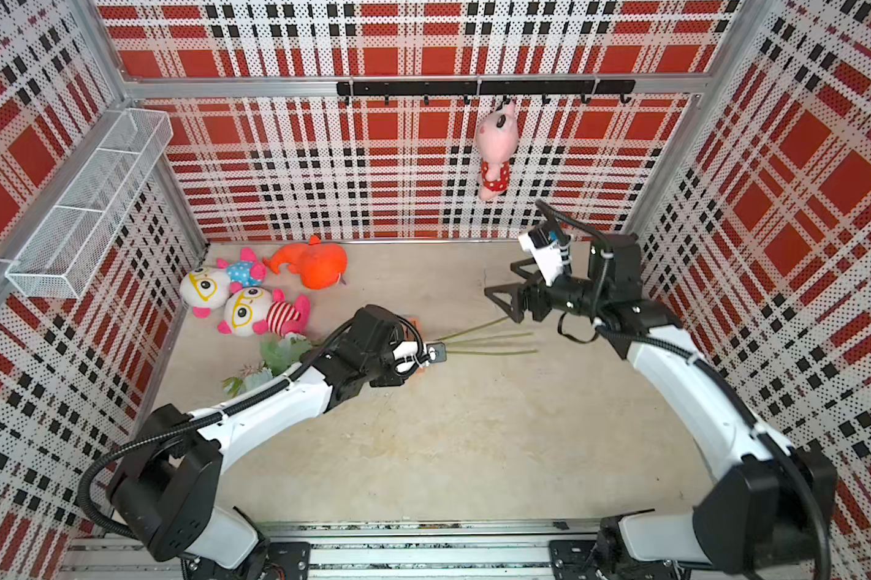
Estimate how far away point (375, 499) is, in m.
0.822
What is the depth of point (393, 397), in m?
0.954
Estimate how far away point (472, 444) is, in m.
0.885
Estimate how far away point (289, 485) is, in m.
0.851
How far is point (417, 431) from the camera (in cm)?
90.4
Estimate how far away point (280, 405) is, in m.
0.537
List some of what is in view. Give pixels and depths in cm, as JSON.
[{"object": "red whale plush toy", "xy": [319, 264], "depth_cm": 109.8}, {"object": "white fish plush blue fins", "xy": [203, 287], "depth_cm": 104.6}]
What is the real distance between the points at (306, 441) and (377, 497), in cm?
18.0
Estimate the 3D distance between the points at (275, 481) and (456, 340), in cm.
43.5
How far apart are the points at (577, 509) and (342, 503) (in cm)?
42.5
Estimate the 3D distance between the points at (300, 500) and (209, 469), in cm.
46.4
